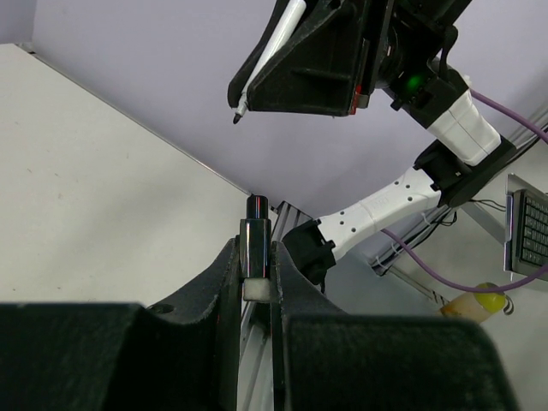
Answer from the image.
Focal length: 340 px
Input: Check which of the spot at pixel [524, 226] and the spot at pixel [168, 157] is farther from the camera.
1) the spot at pixel [168, 157]
2) the spot at pixel [524, 226]
Output: 1) the spot at pixel [168, 157]
Input: What distance separates the spot at pixel [541, 175] from the camera?
1) 39.6 cm
2) 266.7 cm
3) 141.2 cm
4) 74.8 cm
Output: 4) 74.8 cm
Input: What's farther from the viewpoint: the spot at pixel [272, 165] or the spot at pixel [397, 193]?
1) the spot at pixel [272, 165]
2) the spot at pixel [397, 193]
Output: 1) the spot at pixel [272, 165]
Input: Which of the spot at pixel [61, 159] and the spot at pixel [203, 171] is the camera farther from?
1) the spot at pixel [203, 171]
2) the spot at pixel [61, 159]
Output: 1) the spot at pixel [203, 171]
Input: How far is the spot at pixel [541, 175] away from the spot at pixel [397, 193]?
1) 30.2 cm
2) 47.3 cm
Output: 2) 47.3 cm
